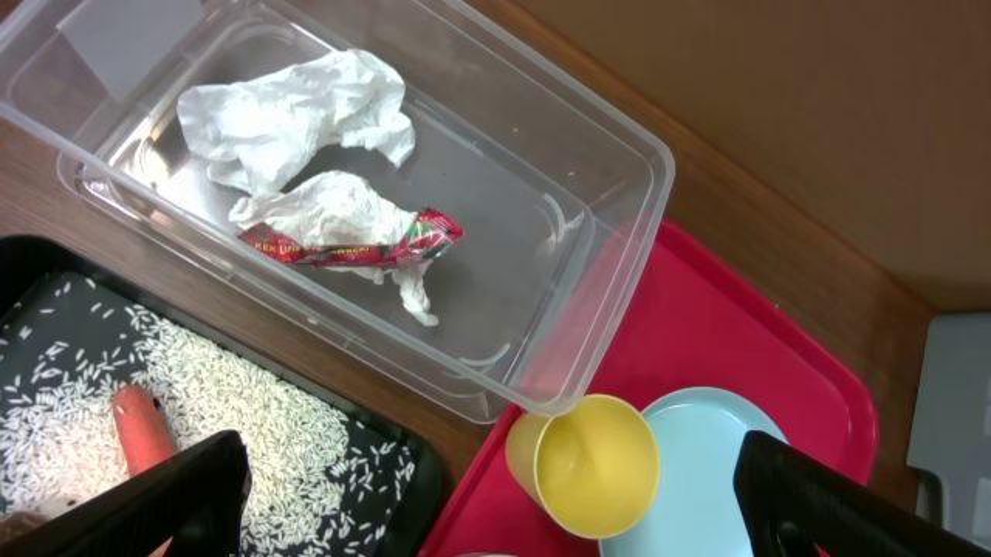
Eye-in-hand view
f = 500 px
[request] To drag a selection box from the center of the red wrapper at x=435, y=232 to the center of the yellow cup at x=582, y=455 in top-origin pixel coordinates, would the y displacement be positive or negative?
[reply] positive
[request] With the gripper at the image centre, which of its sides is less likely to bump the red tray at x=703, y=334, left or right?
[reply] left
